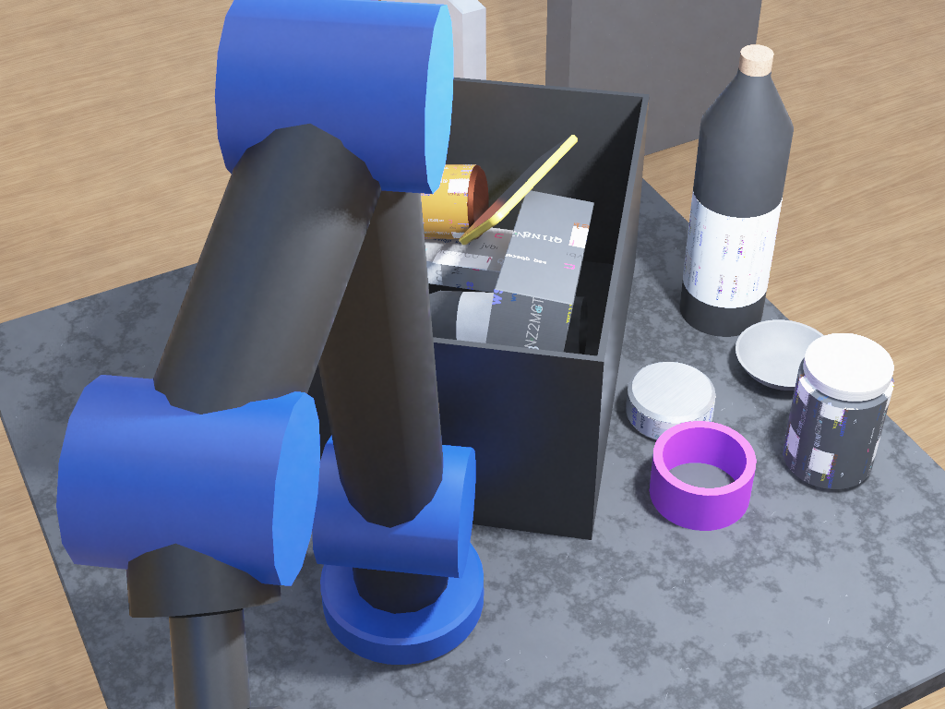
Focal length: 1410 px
The straight-line distance between the bottle at (736, 200) and the jar at (838, 411) is 24 centimeters.
Along the camera's viewing axis, the spot at pixel (724, 666) is 117 centimeters out.
The photo places the bottle at (736, 200) at a depth of 136 centimeters.
The bowl at (774, 351) lies at roughly 145 centimeters from the camera.
Of the jar at (838, 411) and the spot at pixel (865, 324), the one sitting further away is the spot at pixel (865, 324).
Of the spot at pixel (783, 253) and the spot at pixel (801, 612), the one sitting further away is the spot at pixel (783, 253).
From the look of it, the spot at pixel (187, 251) is 272 centimeters from the camera.
